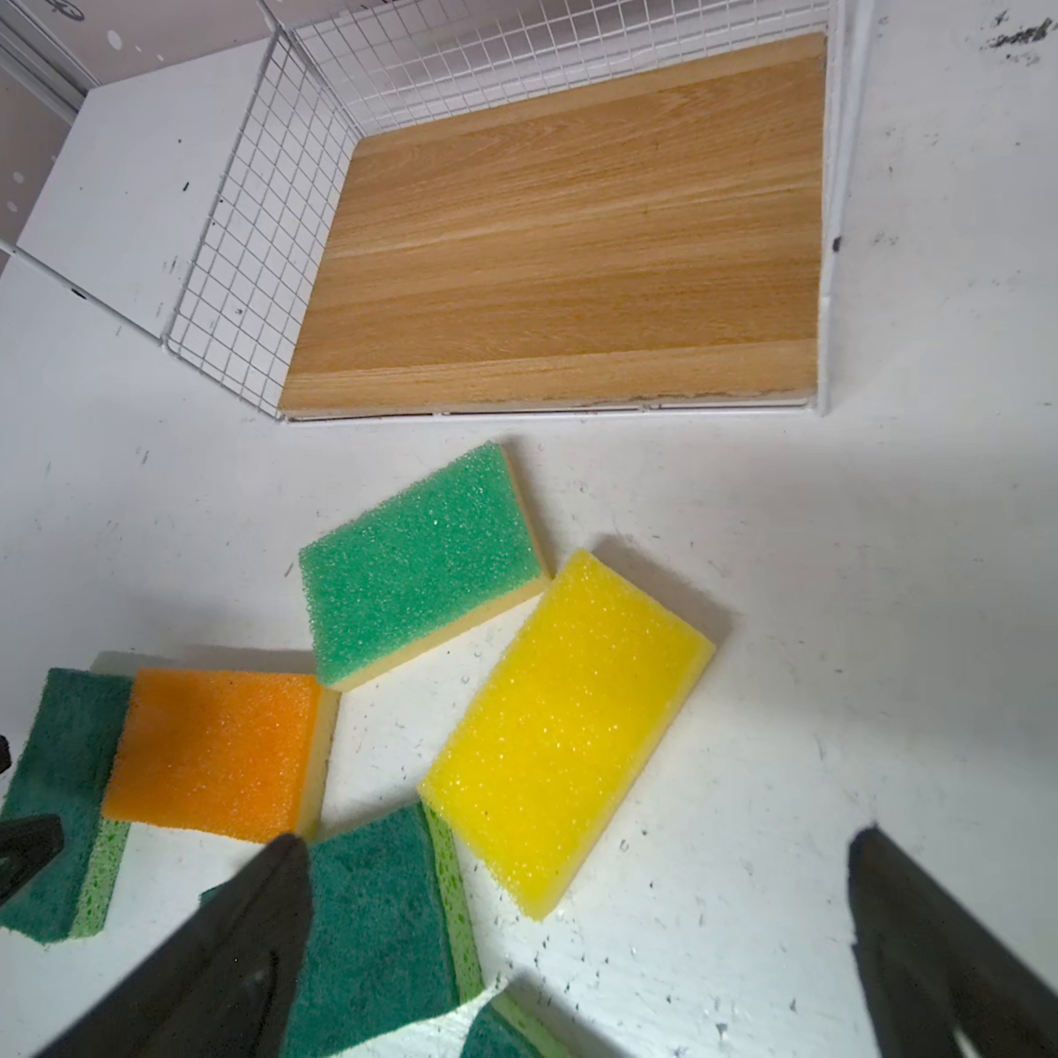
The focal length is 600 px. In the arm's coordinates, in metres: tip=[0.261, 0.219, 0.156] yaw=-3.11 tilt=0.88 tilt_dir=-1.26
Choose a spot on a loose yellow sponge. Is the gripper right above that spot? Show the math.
Loose yellow sponge: at (569, 725)
Spot straight below the gripper: (695, 805)
Error right in the picture: about -0.044 m
Error up in the picture: about 0.027 m
Picture right, in the arm's axes = (cos(yaw), sin(yaw)) = (cos(-3.11), sin(-3.11)) = (-1.000, -0.032)
Picture up, in the arm's axes = (-sin(yaw), cos(yaw)) = (0.032, -1.000)
Move = error right * picture right + error up * picture up = -0.044 * (-1.000, -0.032) + 0.027 * (0.032, -1.000) = (0.045, -0.026) m
Target = tip + move = (0.261, 0.219) + (0.045, -0.026) = (0.306, 0.193) m
Length of the move = sqrt(0.045^2 + (-0.026)^2) = 0.052 m
Lined up (within 0.02 m)? 0.052 >= 0.02, so no
